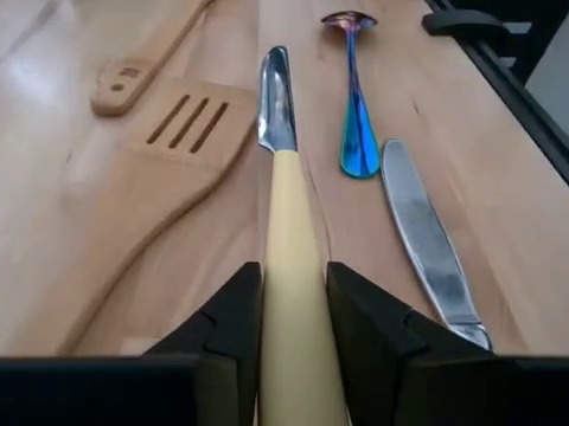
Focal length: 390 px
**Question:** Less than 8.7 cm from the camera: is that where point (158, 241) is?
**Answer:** No.

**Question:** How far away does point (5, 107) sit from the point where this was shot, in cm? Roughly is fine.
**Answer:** 22 cm.

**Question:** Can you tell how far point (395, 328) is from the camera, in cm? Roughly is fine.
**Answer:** 7 cm.

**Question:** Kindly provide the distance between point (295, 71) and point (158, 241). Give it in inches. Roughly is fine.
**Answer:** 6 in.

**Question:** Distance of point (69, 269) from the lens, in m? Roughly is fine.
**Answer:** 0.15 m.

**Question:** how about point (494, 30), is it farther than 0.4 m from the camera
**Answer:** No.

